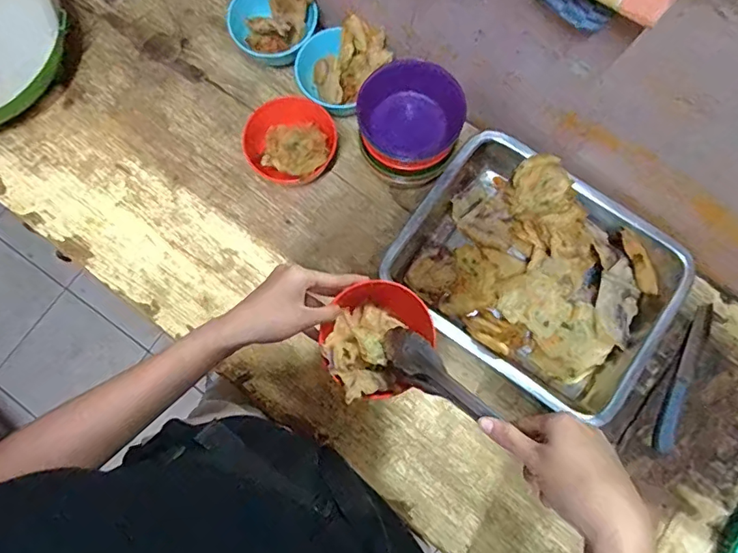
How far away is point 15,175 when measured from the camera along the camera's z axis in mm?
621

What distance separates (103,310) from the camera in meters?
1.36

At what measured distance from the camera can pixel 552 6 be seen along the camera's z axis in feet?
1.33

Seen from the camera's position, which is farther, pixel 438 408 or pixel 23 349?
pixel 23 349

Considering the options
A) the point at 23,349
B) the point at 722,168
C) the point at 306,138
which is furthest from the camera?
the point at 23,349

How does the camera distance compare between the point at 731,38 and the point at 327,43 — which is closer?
the point at 731,38

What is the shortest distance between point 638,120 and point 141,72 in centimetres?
60.1

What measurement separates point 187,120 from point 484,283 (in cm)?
43.3

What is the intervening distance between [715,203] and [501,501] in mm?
381

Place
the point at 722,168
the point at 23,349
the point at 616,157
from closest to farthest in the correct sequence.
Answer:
1. the point at 722,168
2. the point at 616,157
3. the point at 23,349

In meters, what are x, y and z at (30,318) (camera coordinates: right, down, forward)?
(-0.894, 0.110, 1.299)

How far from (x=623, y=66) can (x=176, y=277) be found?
519mm

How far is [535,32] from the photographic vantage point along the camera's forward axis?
46.4cm

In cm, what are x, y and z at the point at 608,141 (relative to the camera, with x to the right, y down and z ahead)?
(25.0, -14.1, 52.1)

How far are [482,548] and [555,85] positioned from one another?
497mm

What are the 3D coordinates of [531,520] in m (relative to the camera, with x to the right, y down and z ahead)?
(0.177, 0.267, 0.550)

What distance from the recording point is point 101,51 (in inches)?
25.73

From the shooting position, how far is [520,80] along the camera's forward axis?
1.747ft

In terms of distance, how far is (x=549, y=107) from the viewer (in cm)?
54.0

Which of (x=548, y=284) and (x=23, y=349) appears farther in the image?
(x=23, y=349)

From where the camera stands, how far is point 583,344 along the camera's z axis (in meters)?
0.57

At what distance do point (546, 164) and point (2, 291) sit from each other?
1386mm

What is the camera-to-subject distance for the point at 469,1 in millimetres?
478
